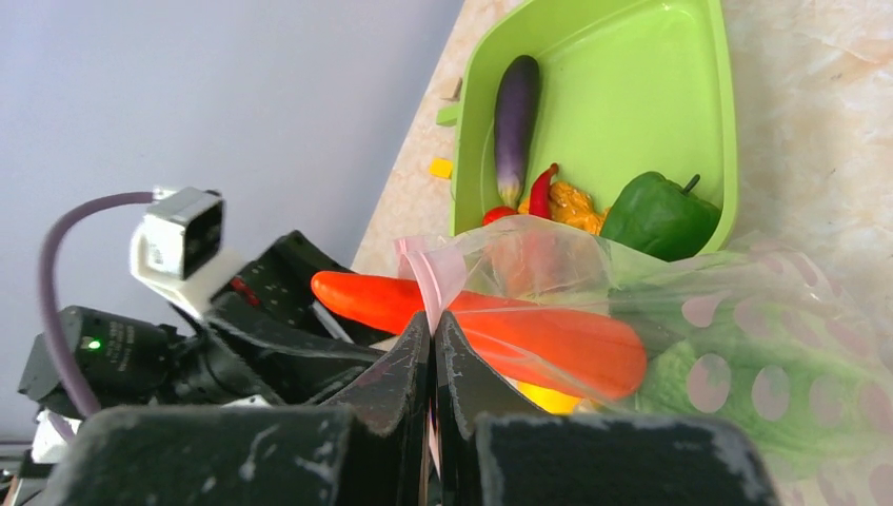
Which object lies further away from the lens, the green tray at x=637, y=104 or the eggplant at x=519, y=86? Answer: The eggplant
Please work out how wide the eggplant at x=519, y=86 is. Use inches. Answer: 1.8 in
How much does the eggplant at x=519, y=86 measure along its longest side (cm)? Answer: 17.9 cm
